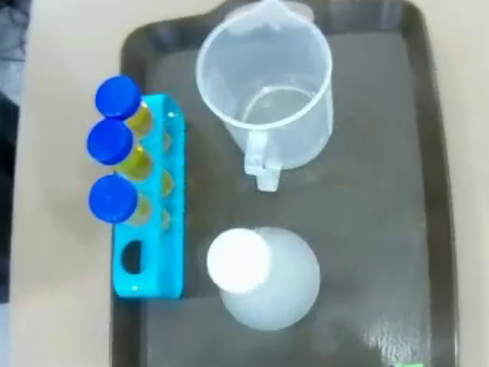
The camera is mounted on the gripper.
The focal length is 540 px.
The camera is 45.3 cm above the work surface.
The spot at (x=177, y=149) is 1.8 cm above the work surface.
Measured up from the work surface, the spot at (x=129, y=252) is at 5.5 cm.
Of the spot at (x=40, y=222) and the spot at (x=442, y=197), the spot at (x=442, y=197) is higher.
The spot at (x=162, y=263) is 4.9 cm above the work surface.
